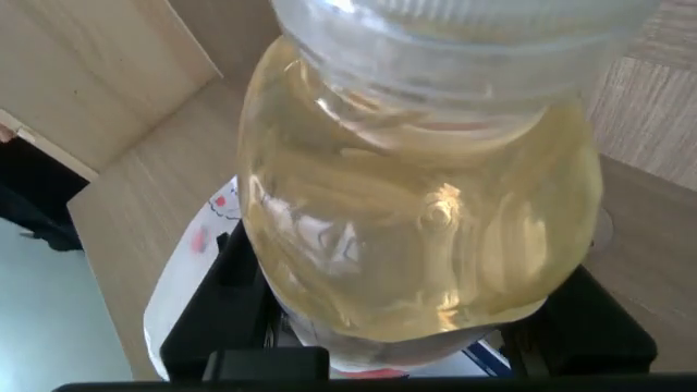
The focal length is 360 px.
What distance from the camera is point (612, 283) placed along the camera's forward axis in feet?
0.942

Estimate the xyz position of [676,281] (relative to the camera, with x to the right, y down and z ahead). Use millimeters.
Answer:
(256, 67, 275)

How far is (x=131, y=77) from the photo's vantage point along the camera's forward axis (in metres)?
0.557

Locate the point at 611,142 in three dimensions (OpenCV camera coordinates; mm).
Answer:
(228, -46, 305)

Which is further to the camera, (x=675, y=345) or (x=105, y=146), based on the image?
(x=105, y=146)

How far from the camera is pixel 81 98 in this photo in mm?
533

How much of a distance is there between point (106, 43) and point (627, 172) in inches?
26.48

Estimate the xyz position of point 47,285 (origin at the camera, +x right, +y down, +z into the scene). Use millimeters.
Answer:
(-1360, 411, 1595)

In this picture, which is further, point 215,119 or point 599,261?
point 215,119

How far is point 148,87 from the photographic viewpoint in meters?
0.578

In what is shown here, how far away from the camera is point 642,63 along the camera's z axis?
0.245 m

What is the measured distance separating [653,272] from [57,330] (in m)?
1.920

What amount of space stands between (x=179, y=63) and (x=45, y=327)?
153.7cm

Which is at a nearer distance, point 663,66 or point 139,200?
point 663,66

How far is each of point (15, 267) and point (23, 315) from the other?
30.9 cm

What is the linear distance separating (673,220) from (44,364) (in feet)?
6.249

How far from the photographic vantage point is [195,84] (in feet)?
2.024

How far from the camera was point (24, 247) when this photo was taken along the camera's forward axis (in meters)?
1.795

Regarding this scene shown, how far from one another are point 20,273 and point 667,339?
231.3 cm

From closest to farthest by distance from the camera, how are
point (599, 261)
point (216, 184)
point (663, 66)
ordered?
point (663, 66) → point (599, 261) → point (216, 184)

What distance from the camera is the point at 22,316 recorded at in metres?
1.542

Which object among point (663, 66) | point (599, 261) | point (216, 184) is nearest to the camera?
point (663, 66)

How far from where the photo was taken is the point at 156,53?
0.558 metres
